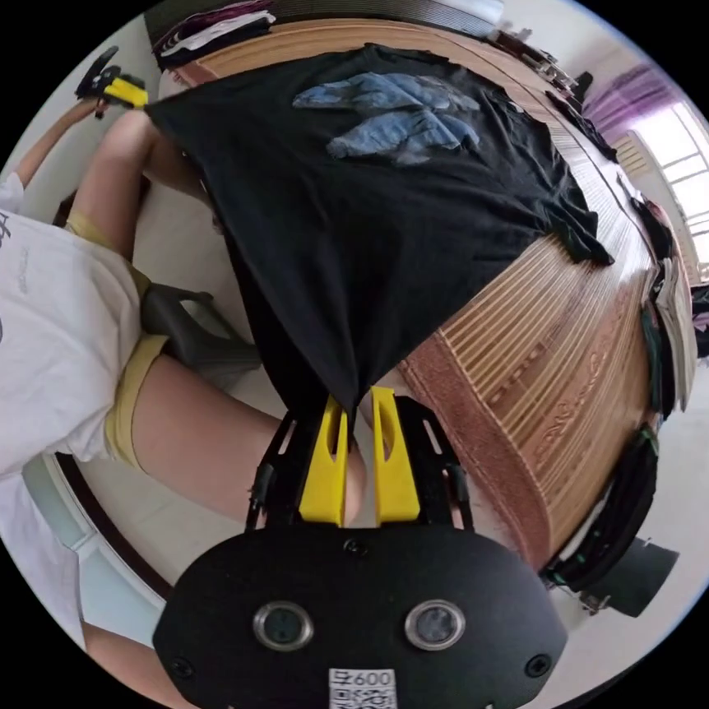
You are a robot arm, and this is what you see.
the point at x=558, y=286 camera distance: 262 millimeters
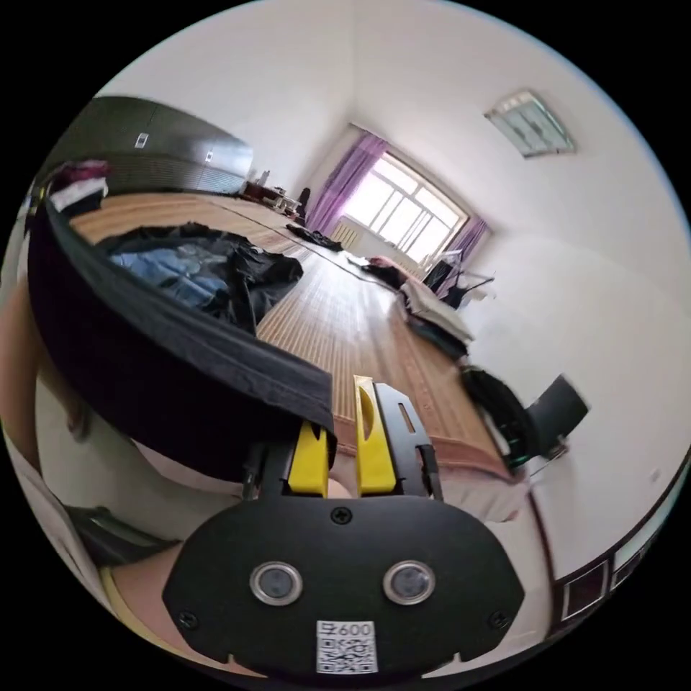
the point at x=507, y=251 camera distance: 2777 millimeters
